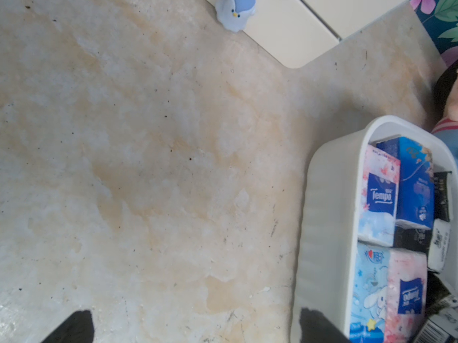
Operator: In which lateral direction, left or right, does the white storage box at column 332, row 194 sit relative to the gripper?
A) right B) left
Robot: A
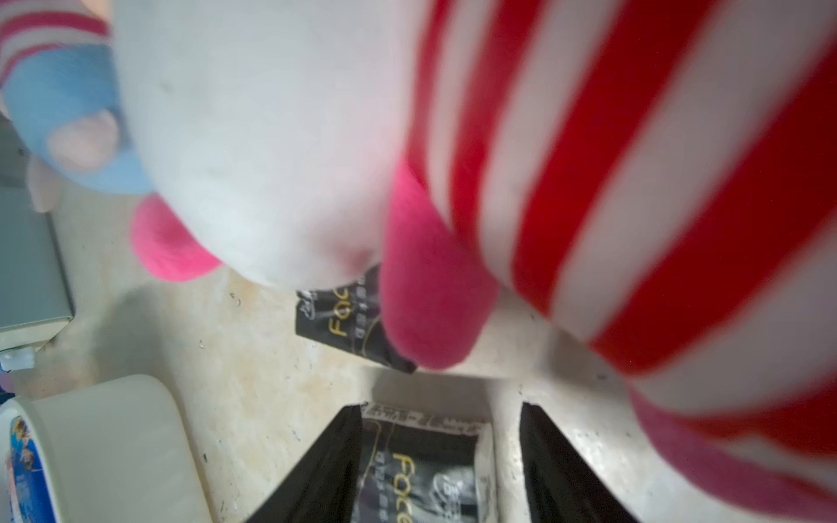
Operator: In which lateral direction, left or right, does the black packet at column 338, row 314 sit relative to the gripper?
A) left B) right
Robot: A
